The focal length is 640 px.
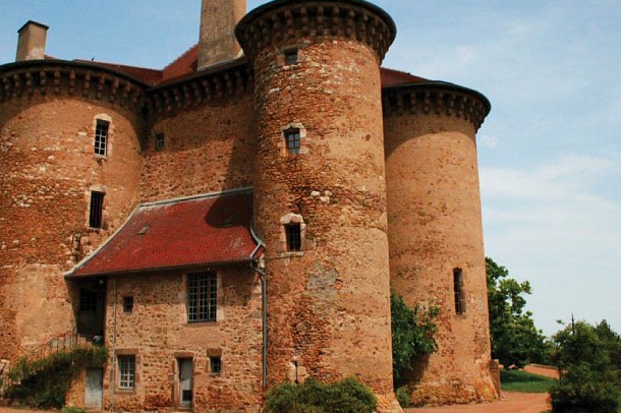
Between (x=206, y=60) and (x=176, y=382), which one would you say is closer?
(x=176, y=382)

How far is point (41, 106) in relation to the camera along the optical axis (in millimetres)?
23406

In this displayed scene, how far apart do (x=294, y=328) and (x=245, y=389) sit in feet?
7.60

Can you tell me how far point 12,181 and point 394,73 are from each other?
15.4m

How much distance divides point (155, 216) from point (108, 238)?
1.87m

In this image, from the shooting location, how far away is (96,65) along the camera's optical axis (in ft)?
77.6

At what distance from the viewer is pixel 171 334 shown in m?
19.9

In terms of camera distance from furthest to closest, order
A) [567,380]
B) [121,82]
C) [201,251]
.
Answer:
[121,82] → [201,251] → [567,380]

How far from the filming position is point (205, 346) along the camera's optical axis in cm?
1925

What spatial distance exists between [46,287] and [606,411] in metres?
17.7

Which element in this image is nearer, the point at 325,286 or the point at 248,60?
the point at 325,286

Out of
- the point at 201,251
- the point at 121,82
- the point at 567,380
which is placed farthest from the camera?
the point at 121,82

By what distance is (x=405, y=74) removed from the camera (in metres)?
27.0

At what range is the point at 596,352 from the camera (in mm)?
17416

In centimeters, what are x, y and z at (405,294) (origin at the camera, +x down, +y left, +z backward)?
(321, -347, -2348)

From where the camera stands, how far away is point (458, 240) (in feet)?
79.3

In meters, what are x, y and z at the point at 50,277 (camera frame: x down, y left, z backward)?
(2.44, 8.97, -22.15)

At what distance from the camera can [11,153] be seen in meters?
23.2

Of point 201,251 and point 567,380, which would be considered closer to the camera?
point 567,380

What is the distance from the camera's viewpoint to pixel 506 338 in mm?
30969

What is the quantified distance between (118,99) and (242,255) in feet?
31.9

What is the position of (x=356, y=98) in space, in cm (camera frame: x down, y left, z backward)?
(-332, -142, -1963)

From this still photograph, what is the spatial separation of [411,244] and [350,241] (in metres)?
5.94
